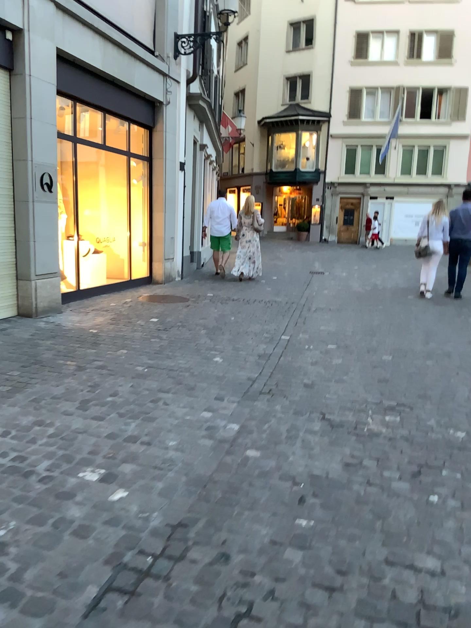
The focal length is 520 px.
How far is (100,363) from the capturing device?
4387mm

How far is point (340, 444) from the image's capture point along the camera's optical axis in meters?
3.03

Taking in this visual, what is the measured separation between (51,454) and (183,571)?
1.19 meters

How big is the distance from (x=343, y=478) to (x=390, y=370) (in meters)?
1.95

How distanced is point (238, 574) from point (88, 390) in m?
2.16

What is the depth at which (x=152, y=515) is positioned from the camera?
230 centimetres

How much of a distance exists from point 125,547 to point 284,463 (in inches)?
39.7

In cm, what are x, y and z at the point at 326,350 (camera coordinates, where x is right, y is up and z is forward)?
(88, -42, 498)

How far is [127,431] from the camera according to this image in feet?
10.3

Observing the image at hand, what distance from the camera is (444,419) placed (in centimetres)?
340

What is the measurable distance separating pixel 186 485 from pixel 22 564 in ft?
2.72

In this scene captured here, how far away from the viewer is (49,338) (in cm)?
495

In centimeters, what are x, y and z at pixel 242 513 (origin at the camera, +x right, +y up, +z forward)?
(4, -92, 233)

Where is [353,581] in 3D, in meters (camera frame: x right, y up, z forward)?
(0.43, -0.99, 1.88)

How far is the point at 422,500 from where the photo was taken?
7.99 feet

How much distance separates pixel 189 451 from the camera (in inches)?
115

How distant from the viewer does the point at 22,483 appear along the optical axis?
250 cm
